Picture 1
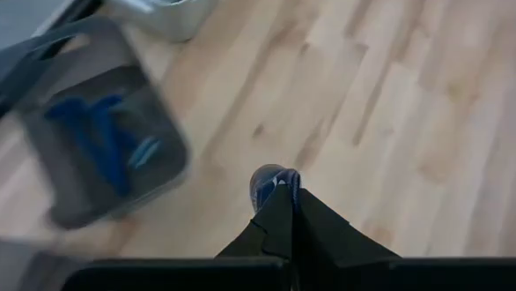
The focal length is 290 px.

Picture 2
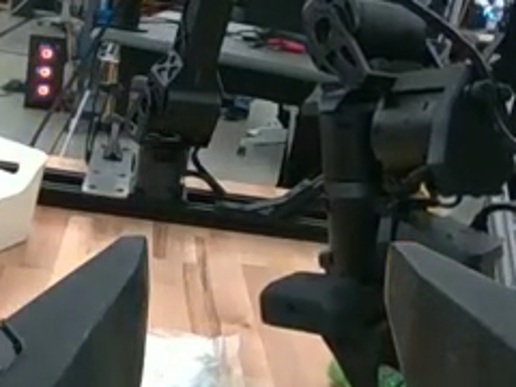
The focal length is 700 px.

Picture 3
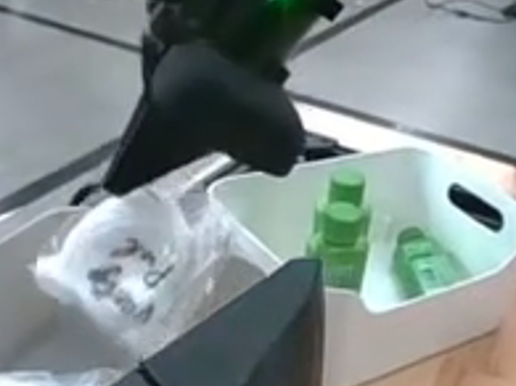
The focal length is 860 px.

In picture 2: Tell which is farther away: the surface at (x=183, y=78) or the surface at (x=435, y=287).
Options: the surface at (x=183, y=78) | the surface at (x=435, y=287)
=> the surface at (x=183, y=78)
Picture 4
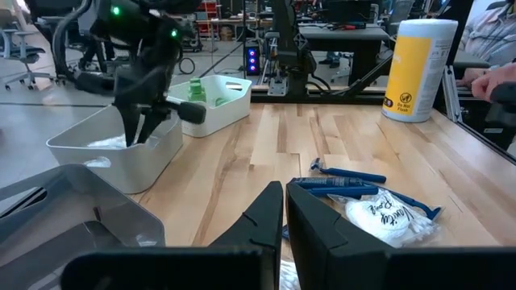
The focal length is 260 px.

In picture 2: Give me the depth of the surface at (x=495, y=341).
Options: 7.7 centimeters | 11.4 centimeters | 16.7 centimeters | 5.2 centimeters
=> 7.7 centimeters
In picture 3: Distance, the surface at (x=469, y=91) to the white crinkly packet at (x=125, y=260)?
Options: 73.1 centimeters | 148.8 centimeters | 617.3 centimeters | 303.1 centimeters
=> 303.1 centimeters
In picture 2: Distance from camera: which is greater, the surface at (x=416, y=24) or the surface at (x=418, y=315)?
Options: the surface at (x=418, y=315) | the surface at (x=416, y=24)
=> the surface at (x=416, y=24)
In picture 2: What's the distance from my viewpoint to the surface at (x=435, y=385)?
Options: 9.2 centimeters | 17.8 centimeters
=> 9.2 centimeters
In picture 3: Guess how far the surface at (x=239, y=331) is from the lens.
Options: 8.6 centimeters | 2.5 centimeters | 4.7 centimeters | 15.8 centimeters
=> 8.6 centimeters
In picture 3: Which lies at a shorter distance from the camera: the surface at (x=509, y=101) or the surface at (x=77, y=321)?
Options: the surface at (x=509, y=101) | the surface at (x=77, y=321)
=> the surface at (x=77, y=321)
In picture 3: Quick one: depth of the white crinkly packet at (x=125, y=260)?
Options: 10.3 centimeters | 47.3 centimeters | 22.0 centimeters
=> 47.3 centimeters
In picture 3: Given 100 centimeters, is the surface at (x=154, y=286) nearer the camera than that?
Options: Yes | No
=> Yes
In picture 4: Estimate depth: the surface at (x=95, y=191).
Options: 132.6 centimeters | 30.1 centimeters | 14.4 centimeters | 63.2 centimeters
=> 30.1 centimeters
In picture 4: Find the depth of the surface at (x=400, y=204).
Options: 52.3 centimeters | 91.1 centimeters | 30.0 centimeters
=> 30.0 centimeters
